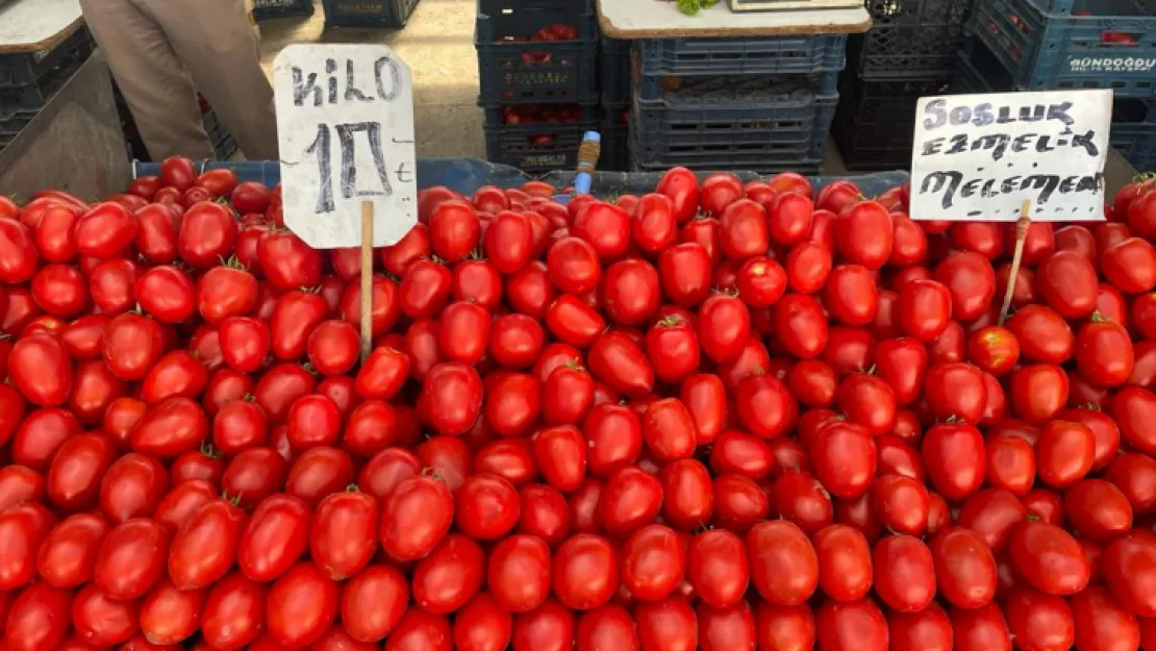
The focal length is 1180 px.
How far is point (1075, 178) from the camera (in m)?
1.39
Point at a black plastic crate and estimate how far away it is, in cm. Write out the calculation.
Position in the image: (739, 54)
Edges: (638, 56), (844, 52)
Size in the image = sqrt((844 - 638)**2 + (56 - 52)**2) = 206 px
True size ~ 42.2 cm
Distance from the camera = focal length * true size / size in the image = 1180 * 42.2 / 206 = 241.7 cm
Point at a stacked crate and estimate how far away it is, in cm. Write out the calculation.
Position in the image: (734, 102)
Edges: (630, 114), (838, 95)
Size in the image = sqrt((838 - 630)**2 + (114 - 95)**2) = 209 px
True size ~ 44.6 cm
Distance from the camera = focal length * true size / size in the image = 1180 * 44.6 / 209 = 251.8 cm
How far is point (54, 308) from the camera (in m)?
1.36
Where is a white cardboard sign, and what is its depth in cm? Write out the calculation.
Position in the image: (1010, 155)
Edges: (911, 165), (1107, 146)
Size in the image = sqrt((1107 - 911)**2 + (165 - 146)**2) = 197 px
True size ~ 23.1 cm
Distance from the camera = focal length * true size / size in the image = 1180 * 23.1 / 197 = 138.4 cm
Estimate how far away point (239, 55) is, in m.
2.54
